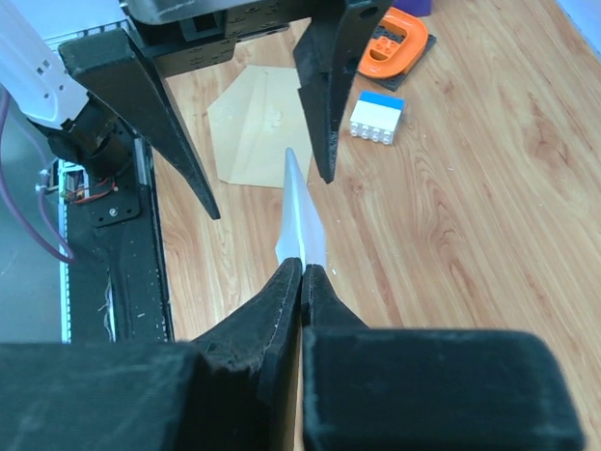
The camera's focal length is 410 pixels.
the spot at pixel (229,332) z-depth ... 8.5 cm
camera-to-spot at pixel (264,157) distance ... 60.6 cm
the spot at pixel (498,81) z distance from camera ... 61.8 cm
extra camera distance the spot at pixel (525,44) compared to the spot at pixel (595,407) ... 20.9 cm
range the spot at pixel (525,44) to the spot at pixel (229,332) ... 74.1 cm
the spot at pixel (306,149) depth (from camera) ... 60.5 cm
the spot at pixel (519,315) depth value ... 47.9 cm
